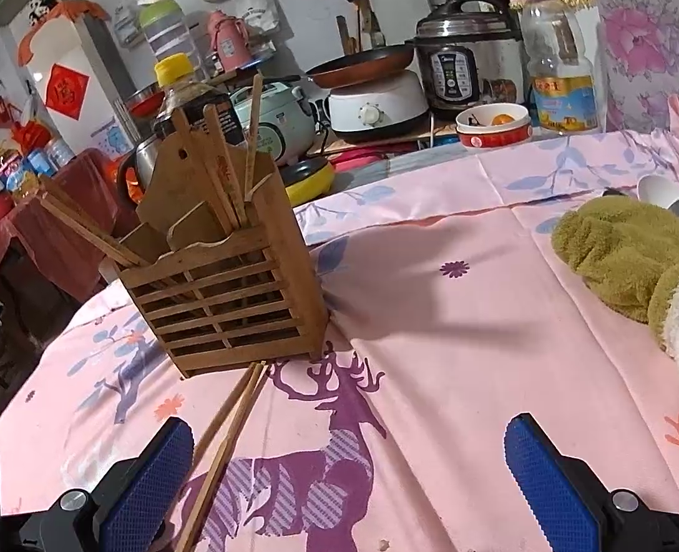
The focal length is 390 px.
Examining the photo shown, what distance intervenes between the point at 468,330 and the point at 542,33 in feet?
1.791

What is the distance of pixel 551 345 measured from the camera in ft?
0.732

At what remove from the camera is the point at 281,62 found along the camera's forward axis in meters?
2.107

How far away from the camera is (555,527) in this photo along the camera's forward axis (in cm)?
6.6

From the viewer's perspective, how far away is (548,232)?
0.327 meters

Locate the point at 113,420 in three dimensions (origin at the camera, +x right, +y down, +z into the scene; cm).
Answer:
(-22.1, 13.4, 30.6)

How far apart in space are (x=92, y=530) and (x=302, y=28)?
2.474 metres

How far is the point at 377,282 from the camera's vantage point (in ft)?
1.151

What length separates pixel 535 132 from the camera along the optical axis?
529 millimetres

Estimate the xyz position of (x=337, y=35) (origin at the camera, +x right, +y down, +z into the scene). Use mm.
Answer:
(-22, -1458, 1999)

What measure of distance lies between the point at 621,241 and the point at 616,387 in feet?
0.335

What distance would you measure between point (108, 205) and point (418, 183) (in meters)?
1.977

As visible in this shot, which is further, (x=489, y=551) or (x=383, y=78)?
(x=383, y=78)

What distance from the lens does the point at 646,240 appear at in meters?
0.199

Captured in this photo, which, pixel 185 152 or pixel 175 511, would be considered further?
pixel 185 152

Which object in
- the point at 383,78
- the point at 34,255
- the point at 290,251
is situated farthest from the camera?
the point at 34,255

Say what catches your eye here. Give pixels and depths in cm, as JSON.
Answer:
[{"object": "cooking-oil bottle", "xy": [562, 67], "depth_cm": 46.9}, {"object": "olive plush slipper", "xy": [654, 280], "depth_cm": 17.8}]

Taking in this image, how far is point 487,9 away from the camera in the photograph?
684 millimetres
